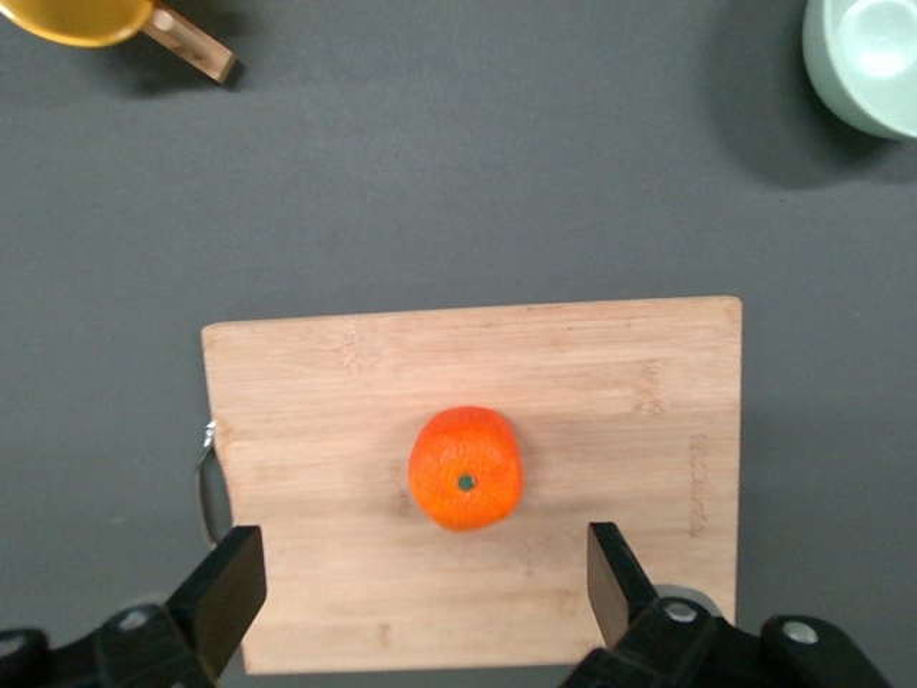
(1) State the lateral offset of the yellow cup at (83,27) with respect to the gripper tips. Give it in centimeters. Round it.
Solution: That's 18 centimeters to the left.
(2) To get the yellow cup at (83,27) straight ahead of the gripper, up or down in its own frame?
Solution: Move the gripper up.
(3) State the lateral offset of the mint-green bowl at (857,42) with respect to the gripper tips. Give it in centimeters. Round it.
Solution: That's 23 centimeters to the right.
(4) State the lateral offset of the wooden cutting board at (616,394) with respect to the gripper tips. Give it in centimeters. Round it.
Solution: That's 11 centimeters to the right.
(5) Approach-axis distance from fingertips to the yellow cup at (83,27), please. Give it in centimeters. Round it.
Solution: 13 centimeters along the approach axis.
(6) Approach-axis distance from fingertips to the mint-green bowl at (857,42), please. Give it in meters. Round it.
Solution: 0.17 meters from the fingertips.
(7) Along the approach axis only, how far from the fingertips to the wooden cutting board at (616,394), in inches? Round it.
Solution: Around 7 inches to go.
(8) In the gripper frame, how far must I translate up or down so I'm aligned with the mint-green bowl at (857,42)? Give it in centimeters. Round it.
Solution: Shift 22 centimeters up.
